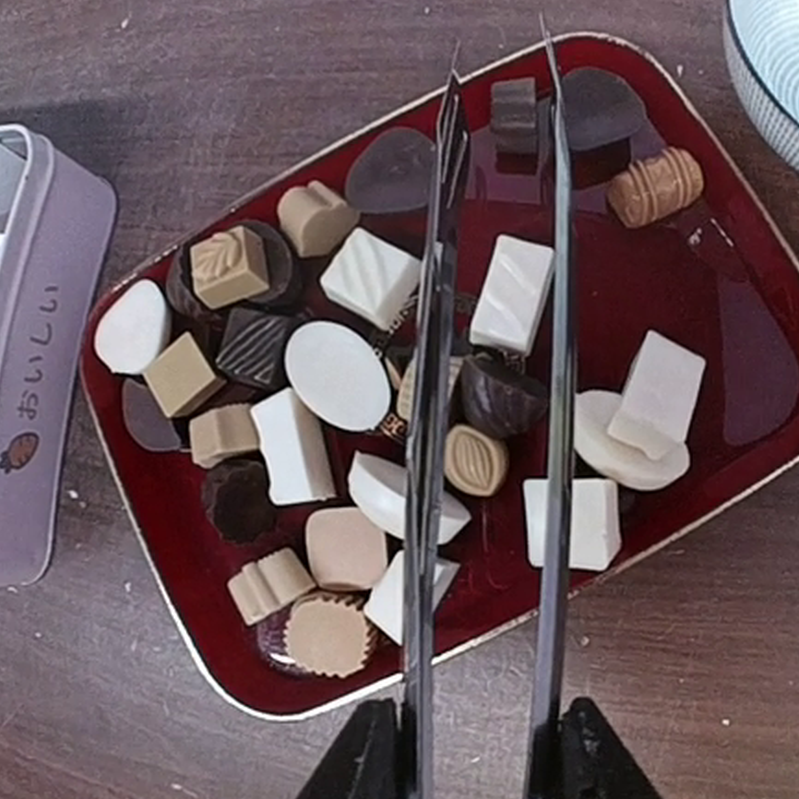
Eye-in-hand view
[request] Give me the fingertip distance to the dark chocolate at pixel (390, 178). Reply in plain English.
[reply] Estimated at 16.6 cm.
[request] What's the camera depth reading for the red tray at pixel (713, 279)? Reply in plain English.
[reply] 20.2 cm, roughly.
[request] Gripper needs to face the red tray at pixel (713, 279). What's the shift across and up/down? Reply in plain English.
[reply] Shift it 8.2 cm right and 4.1 cm up.
